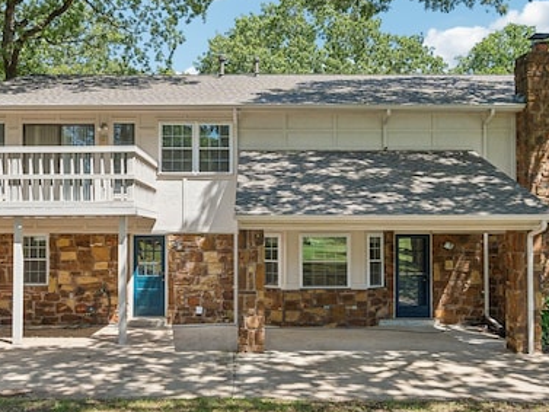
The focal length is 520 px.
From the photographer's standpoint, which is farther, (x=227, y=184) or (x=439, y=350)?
(x=227, y=184)

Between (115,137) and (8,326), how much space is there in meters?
4.94

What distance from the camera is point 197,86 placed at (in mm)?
13274

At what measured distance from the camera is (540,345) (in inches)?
379

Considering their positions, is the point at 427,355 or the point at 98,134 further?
the point at 98,134

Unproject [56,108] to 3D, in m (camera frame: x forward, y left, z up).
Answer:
(11.29, 4.84, 2.16)

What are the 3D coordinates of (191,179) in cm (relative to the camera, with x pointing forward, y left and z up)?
(1176, 191, 60)

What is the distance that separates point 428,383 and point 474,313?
5.19 m

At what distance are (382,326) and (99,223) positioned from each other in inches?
270

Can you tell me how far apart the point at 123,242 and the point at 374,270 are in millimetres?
5826

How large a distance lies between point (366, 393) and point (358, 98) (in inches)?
285

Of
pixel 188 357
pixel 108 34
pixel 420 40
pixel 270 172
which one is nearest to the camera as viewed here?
pixel 188 357

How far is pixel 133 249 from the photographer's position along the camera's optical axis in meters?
11.9

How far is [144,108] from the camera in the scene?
37.5 feet

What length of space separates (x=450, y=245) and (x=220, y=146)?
583 cm

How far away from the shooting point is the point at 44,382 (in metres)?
7.30

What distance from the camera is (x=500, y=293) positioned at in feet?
39.0

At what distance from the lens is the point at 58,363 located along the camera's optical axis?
27.4 ft

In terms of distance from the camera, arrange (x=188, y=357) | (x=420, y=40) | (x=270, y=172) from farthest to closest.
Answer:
(x=420, y=40)
(x=270, y=172)
(x=188, y=357)

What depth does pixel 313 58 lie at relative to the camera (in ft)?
104

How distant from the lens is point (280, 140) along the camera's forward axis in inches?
474

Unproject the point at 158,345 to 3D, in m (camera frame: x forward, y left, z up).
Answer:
(9.72, 2.22, -2.66)
